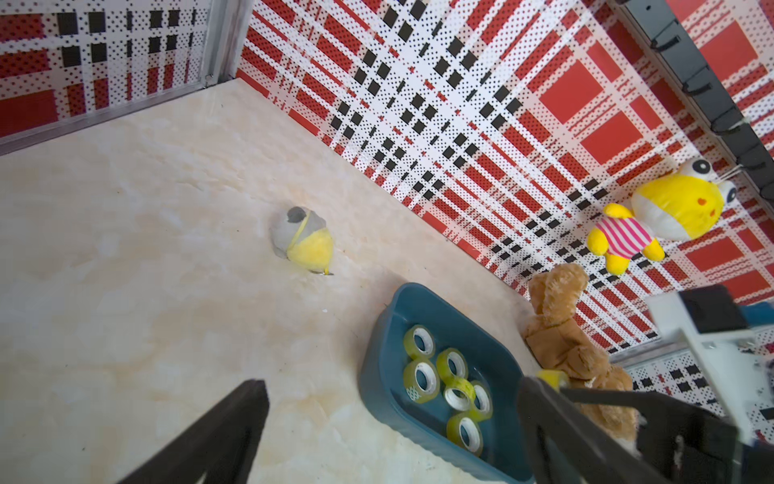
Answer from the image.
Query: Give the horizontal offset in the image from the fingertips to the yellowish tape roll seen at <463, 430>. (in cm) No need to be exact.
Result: 10 cm to the right
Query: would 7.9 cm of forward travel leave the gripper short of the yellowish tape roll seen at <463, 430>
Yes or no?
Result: Yes
